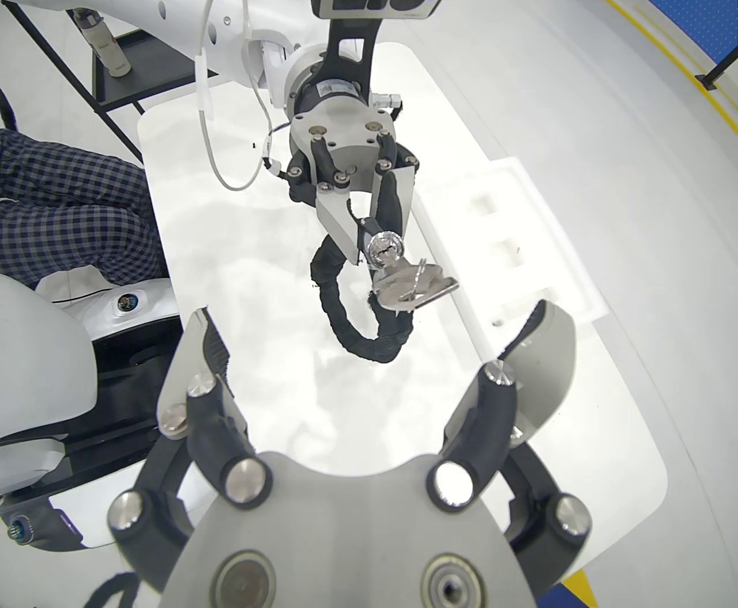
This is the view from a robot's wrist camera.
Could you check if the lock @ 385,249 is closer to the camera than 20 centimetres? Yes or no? yes
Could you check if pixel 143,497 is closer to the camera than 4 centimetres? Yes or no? no
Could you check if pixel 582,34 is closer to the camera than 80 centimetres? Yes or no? no
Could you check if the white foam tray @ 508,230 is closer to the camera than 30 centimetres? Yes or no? no
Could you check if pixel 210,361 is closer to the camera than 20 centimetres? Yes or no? yes
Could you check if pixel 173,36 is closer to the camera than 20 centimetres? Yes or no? no
